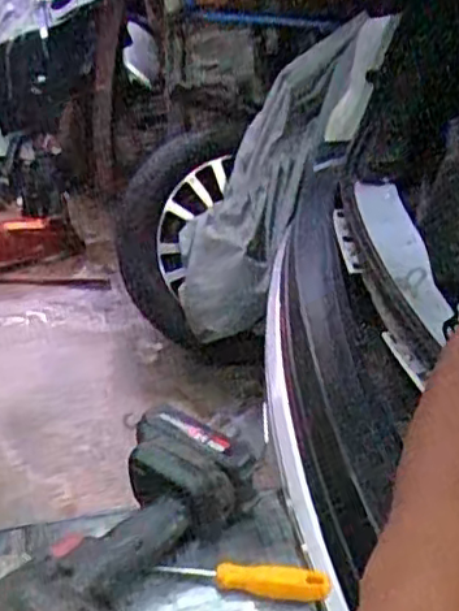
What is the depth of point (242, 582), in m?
0.602
